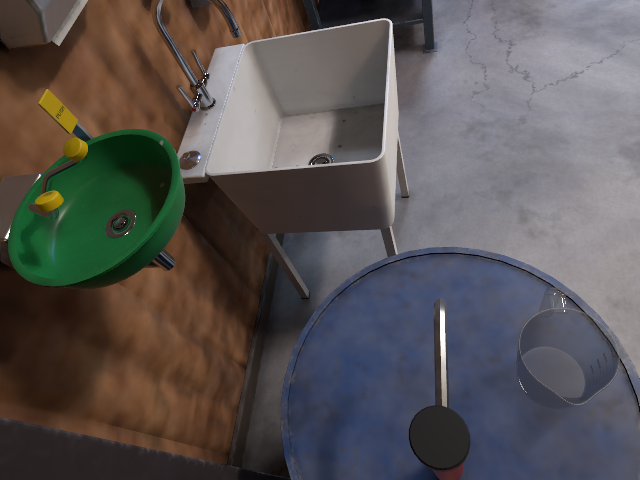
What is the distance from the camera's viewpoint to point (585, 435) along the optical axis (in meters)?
0.659

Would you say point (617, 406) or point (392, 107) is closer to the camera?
point (617, 406)

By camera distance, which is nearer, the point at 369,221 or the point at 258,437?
the point at 369,221

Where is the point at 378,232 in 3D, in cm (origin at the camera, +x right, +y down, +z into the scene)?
(25.9, -3.3, 197.3)

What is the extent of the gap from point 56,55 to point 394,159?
0.911 meters

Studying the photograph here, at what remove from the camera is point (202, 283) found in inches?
57.39

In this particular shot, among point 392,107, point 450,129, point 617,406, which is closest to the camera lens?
point 617,406

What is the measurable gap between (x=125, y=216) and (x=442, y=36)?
7.628 ft

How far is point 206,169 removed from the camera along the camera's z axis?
1.203m

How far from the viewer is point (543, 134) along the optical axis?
79.03 inches

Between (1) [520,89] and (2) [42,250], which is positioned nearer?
(2) [42,250]

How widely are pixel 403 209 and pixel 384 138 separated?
3.088ft

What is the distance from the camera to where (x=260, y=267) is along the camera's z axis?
1.890m

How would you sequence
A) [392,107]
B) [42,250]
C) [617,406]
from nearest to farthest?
1. [617,406]
2. [42,250]
3. [392,107]

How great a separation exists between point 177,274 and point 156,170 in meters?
0.594

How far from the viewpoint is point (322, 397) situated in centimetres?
79.0

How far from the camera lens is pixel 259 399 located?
5.668 feet

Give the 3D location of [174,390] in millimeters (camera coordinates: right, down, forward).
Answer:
(-424, 439, 1297)

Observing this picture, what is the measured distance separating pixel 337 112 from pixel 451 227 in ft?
2.278

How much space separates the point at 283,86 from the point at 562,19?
5.620 feet

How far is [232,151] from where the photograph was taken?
4.396 feet

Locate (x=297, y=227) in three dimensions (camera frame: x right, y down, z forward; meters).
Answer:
(-0.071, -0.039, 1.400)

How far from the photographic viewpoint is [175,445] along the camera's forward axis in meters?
1.282
